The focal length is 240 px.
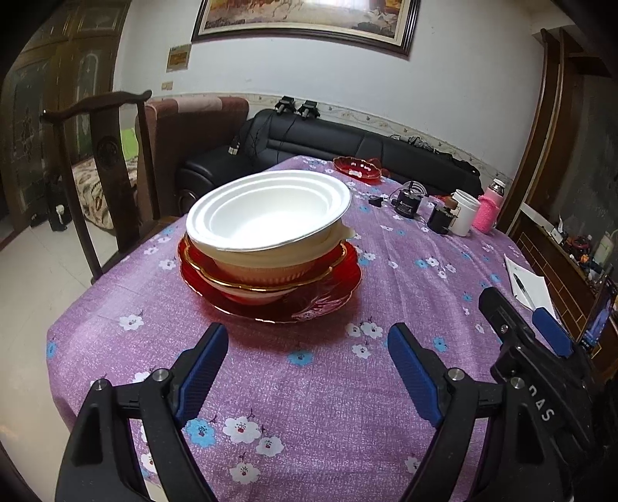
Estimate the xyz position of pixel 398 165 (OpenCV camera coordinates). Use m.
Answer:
(0.603, -0.642, 1.432)

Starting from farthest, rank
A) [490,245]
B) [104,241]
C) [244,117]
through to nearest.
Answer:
[244,117] → [104,241] → [490,245]

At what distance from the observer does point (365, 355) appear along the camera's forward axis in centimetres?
22.4

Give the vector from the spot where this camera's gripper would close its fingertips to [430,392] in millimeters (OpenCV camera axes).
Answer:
(42, 10, -67)

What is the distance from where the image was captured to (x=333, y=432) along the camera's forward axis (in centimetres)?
15.1

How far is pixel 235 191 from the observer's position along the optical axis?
0.247 meters

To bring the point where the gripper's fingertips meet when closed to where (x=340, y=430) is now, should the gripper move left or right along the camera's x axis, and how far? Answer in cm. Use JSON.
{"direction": "right", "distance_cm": 2.6}

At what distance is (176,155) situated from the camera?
114.0 centimetres

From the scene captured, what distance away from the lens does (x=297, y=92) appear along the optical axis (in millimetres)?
1520

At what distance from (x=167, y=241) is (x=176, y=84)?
242.3 cm

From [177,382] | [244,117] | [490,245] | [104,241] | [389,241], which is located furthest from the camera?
[244,117]

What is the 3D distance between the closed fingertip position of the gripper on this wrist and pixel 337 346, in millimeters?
113

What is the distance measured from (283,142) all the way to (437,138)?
3.857 ft

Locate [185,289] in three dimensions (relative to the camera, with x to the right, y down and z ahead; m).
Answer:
(-0.136, 0.032, 0.236)

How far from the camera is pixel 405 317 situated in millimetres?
279

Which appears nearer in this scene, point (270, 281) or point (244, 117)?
point (270, 281)

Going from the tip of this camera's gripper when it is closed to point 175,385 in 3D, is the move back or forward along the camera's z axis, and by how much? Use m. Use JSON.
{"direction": "back", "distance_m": 0.067}

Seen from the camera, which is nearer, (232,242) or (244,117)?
(232,242)

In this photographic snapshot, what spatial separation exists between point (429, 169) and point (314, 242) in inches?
63.22

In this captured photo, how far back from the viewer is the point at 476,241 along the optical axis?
55.4cm

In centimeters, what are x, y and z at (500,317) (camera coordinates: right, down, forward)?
(11.6, 3.5, 10.6)

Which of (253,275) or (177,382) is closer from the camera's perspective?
(177,382)

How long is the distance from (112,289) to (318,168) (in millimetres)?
650

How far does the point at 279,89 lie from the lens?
152.6 cm

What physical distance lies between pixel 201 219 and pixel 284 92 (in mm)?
1861

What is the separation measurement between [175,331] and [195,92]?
7.782 ft

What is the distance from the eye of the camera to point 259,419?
0.146 metres
